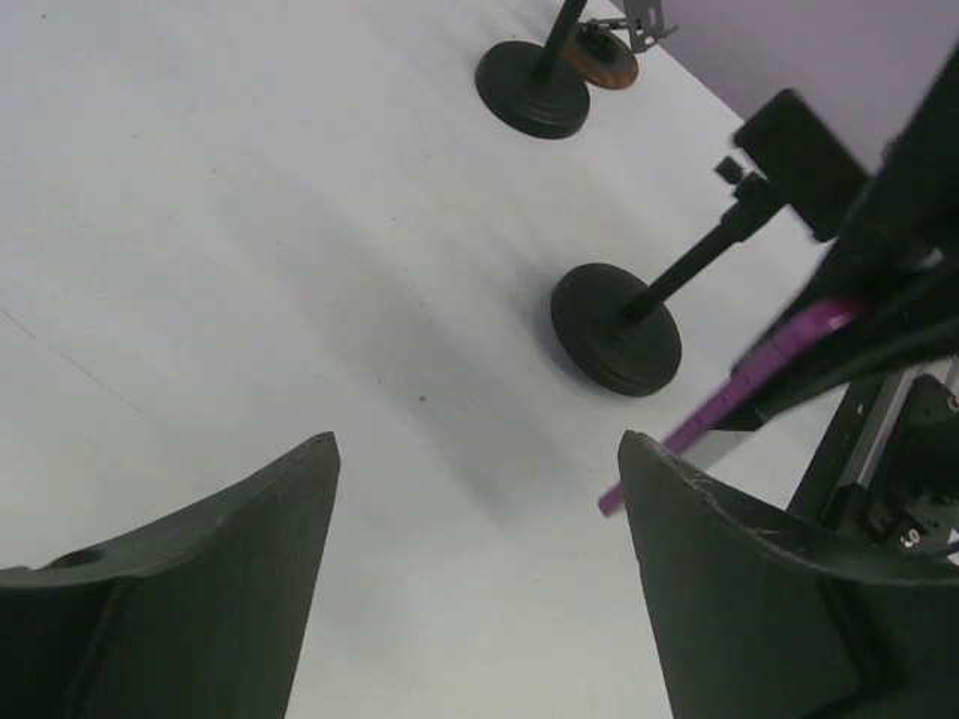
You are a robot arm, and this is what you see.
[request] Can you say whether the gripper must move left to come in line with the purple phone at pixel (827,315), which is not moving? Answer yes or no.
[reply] No
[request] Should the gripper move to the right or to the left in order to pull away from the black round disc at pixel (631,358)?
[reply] Left
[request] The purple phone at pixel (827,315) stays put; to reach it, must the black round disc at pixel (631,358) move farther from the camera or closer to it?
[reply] Closer
